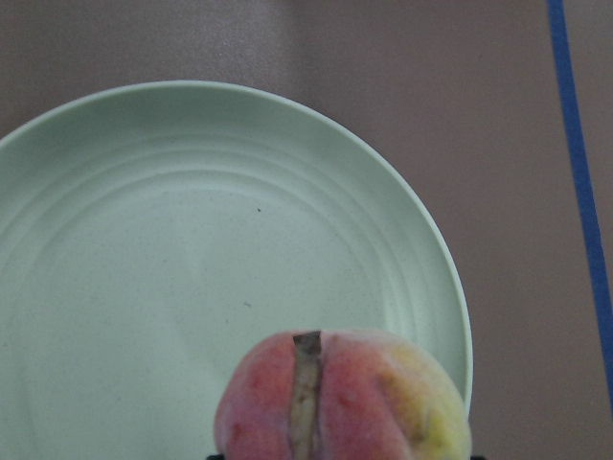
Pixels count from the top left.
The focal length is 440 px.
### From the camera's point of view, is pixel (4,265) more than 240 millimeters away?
no

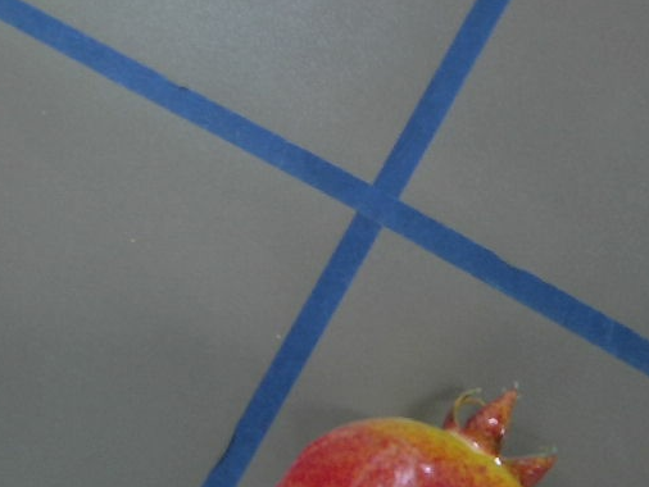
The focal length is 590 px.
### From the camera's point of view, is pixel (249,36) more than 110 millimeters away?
yes

